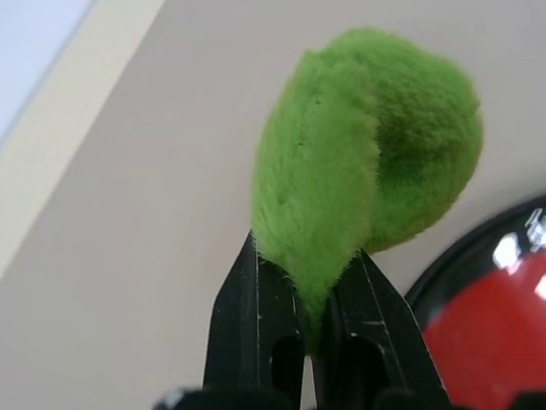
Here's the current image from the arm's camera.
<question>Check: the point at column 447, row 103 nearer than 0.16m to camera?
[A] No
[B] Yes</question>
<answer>B</answer>
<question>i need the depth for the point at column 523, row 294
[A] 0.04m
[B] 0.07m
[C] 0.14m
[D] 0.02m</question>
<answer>C</answer>
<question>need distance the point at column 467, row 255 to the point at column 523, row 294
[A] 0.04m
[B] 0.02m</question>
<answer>B</answer>
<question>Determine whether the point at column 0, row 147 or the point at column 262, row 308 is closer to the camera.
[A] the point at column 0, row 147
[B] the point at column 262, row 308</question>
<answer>B</answer>
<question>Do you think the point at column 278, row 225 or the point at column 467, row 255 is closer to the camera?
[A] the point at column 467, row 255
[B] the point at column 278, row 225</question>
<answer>B</answer>
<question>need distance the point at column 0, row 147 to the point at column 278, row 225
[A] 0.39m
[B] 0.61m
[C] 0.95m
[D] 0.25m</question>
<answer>B</answer>
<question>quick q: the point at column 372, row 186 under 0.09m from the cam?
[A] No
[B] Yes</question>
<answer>B</answer>
